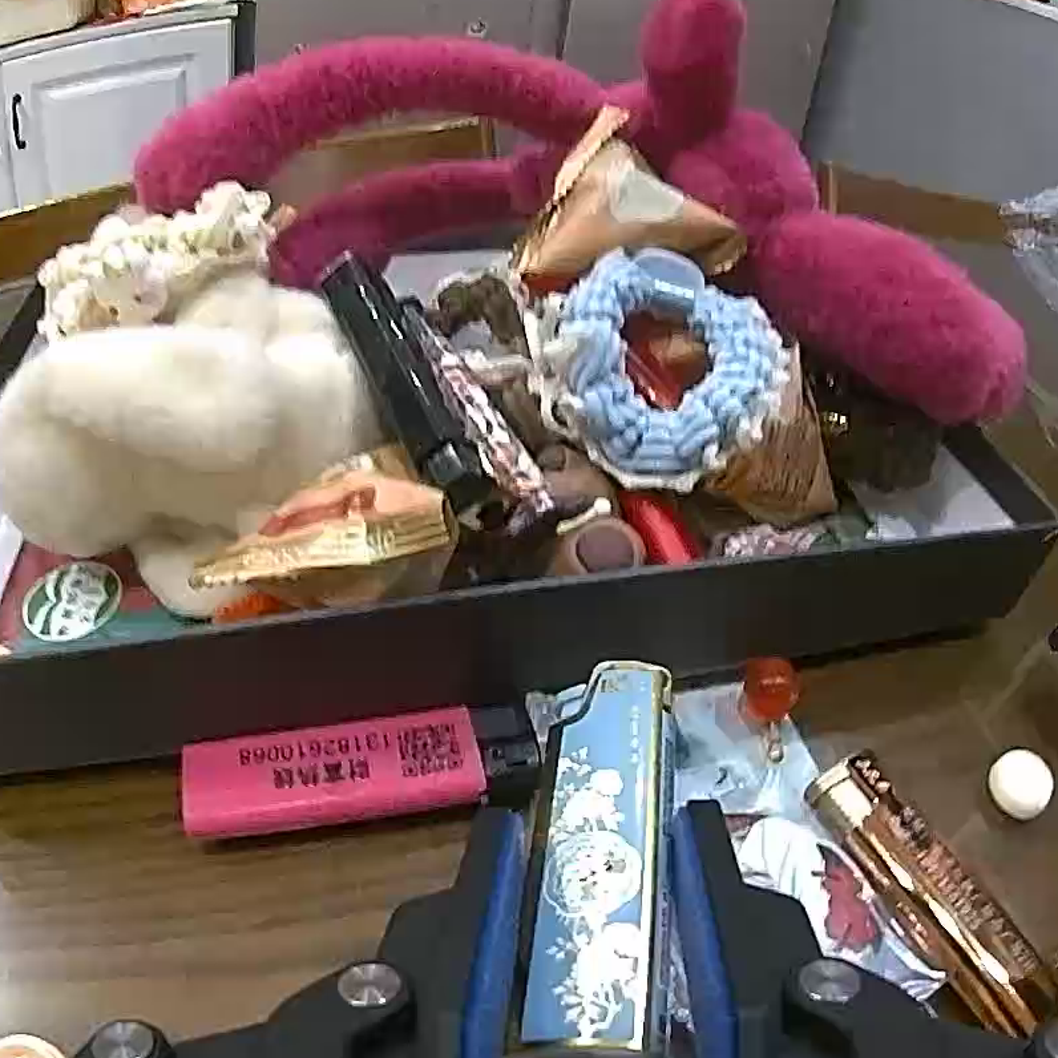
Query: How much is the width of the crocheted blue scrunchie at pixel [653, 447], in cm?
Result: Approx. 5.4 cm
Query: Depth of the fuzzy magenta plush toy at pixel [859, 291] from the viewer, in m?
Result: Approx. 0.203 m
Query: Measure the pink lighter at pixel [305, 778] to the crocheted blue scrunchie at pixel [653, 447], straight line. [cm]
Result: Approx. 10.6 cm
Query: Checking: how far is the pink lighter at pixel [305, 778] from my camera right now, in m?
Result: Approx. 0.162 m
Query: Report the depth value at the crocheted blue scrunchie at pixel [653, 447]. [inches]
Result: Approx. 7.3 in
